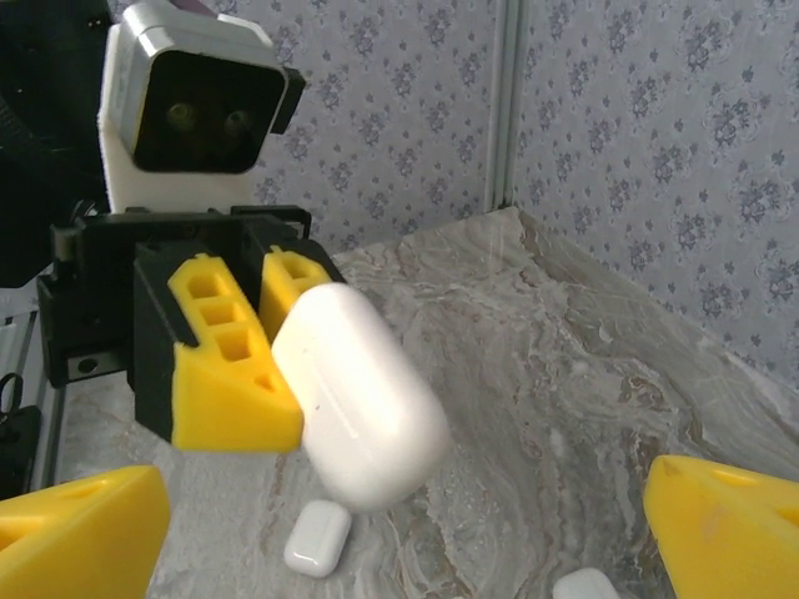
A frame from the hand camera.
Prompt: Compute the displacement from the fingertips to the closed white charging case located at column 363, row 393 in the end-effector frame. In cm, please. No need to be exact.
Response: 1 centimetre to the left, 0 centimetres up and 3 centimetres forward

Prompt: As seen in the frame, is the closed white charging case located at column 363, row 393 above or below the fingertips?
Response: above

